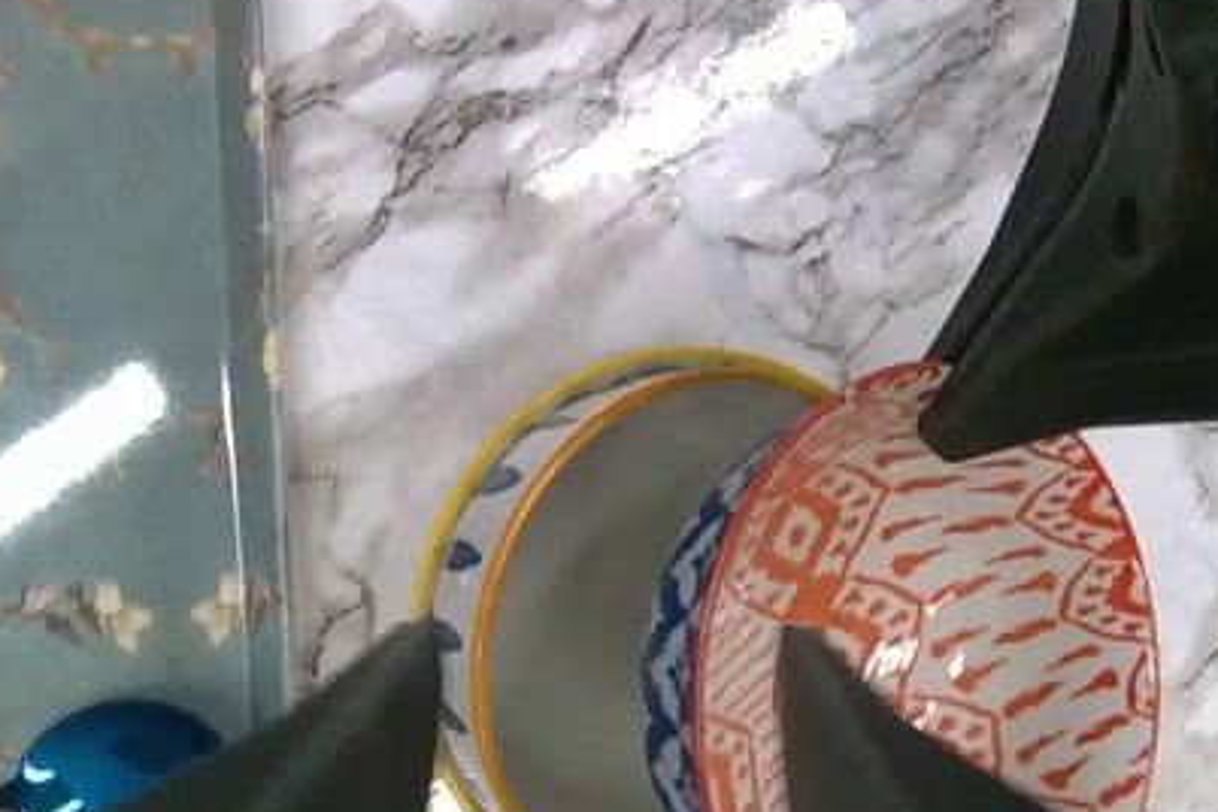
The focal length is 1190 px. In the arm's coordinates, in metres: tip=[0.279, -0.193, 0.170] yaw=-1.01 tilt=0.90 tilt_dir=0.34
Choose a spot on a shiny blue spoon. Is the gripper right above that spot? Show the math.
Shiny blue spoon: at (104, 762)
Where the gripper would land: (528, 607)
Offset right in the image ≈ -0.081 m
Offset up in the image ≈ -0.037 m
Image right, in the arm's axes = (cos(yaw), sin(yaw)) = (cos(-1.01), sin(-1.01)) = (0.532, -0.847)
Image up, in the arm's axes = (-sin(yaw), cos(yaw)) = (0.847, 0.532)
Move = offset right × image right + offset up × image up = -0.081 × (0.532, -0.847) + (-0.037) × (0.847, 0.532) = (-0.074, 0.049) m
Goal = tip + move = (0.279, -0.193) + (-0.074, 0.049) = (0.205, -0.144) m
Length of the move = √((-0.074)² + 0.049²) = 0.089 m
Lined up (within 0.02 m)? 0.089 ≥ 0.02, so no
